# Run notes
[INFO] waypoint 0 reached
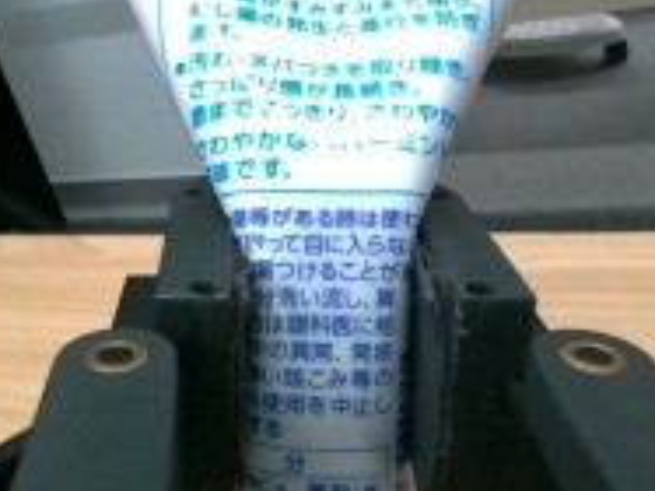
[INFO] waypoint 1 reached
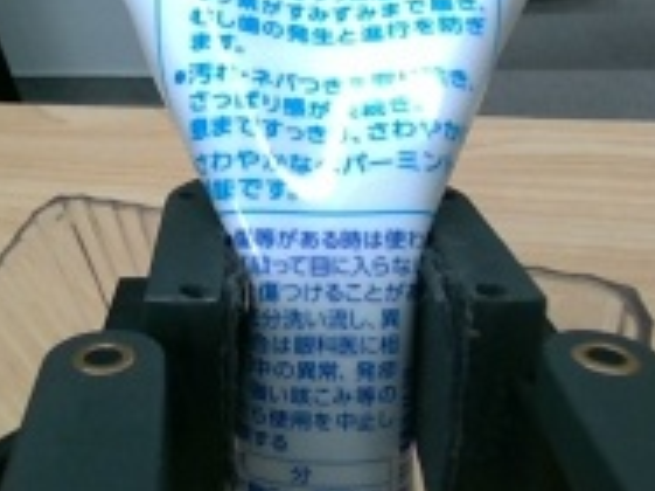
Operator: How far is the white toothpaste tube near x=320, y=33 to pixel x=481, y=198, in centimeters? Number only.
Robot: 23
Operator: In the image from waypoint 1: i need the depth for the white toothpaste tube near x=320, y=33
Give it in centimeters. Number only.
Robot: 9
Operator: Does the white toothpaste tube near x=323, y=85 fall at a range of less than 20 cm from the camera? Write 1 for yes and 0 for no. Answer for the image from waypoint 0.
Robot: 1
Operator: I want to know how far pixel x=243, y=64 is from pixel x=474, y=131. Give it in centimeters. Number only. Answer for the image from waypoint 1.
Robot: 27
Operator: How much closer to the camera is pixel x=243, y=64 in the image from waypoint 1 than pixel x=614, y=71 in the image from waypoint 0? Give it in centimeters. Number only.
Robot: 162
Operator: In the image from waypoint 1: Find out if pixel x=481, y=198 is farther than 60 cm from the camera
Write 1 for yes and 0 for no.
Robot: 0
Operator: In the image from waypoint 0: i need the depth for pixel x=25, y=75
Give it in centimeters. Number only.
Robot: 152
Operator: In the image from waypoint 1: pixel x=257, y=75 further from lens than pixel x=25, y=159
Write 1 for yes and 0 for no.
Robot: 0
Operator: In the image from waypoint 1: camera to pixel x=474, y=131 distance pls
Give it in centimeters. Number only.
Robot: 35
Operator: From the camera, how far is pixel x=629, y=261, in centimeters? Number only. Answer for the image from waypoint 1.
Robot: 28
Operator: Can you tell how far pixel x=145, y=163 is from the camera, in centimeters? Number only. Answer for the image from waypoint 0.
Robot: 160
